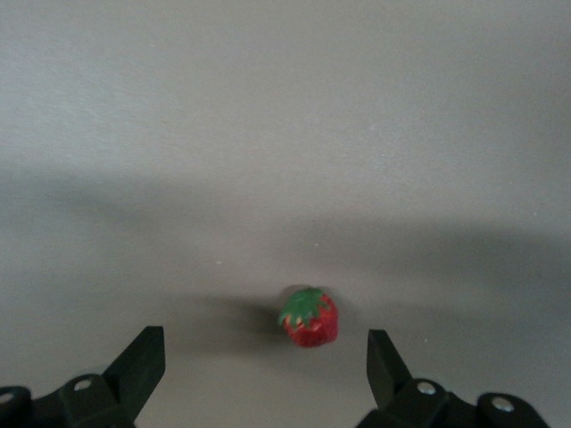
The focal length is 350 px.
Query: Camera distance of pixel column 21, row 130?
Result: 18.1 cm.
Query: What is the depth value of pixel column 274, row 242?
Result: 20.0 cm.
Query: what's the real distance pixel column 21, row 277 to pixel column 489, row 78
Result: 28.9 cm.
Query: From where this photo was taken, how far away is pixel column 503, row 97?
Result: 20.2 cm.
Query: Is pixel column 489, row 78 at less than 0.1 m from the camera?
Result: No.
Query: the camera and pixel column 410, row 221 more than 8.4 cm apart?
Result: Yes.
